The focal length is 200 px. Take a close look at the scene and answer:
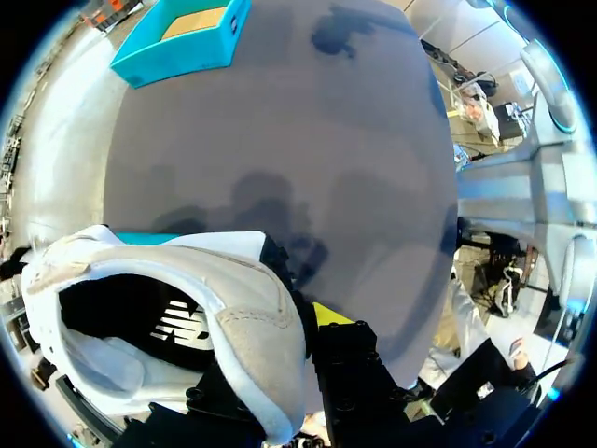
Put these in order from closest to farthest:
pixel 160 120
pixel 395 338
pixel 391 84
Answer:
1. pixel 160 120
2. pixel 391 84
3. pixel 395 338

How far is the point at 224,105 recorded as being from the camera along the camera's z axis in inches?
13.59

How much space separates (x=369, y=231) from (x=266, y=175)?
244 millimetres

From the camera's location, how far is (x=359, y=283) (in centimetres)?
41.1

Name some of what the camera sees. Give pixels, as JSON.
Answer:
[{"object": "shoe", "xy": [187, 309]}]

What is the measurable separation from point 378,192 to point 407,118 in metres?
0.237

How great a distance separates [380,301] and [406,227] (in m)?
0.186

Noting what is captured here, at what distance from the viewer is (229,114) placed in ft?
1.144

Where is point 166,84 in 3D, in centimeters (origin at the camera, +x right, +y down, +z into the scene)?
(-33.2, -36.7, 31.6)

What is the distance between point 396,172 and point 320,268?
0.280 meters

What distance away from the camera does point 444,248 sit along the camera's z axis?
1.438 ft

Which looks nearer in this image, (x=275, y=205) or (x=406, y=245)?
(x=275, y=205)

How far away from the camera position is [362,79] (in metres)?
0.375

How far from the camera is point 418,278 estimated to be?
1.420 ft

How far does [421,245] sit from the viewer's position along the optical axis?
1.396 feet

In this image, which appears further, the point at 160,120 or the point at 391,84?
the point at 391,84

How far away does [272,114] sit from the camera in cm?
36.0

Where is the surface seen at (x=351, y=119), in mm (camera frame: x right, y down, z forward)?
(121, -244, 380)
